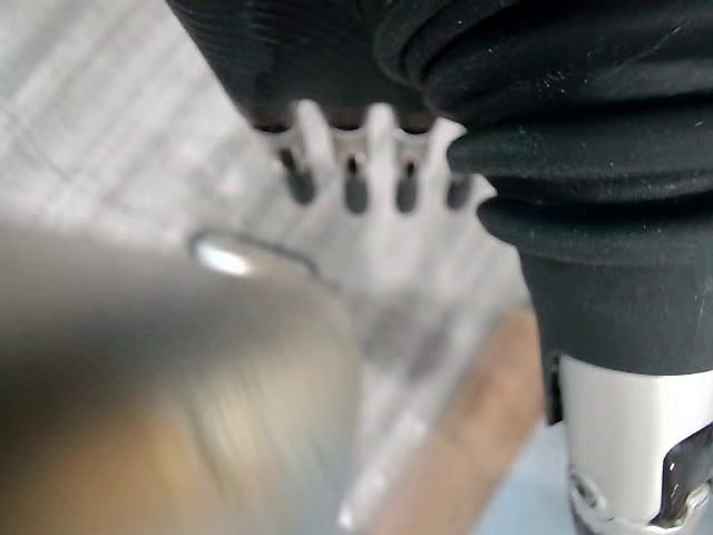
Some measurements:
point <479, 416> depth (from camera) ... 56.1 centimeters.
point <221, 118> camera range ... 50.9 centimeters.
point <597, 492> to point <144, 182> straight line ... 58.9 centimeters.
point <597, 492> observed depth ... 11.1 centimeters.
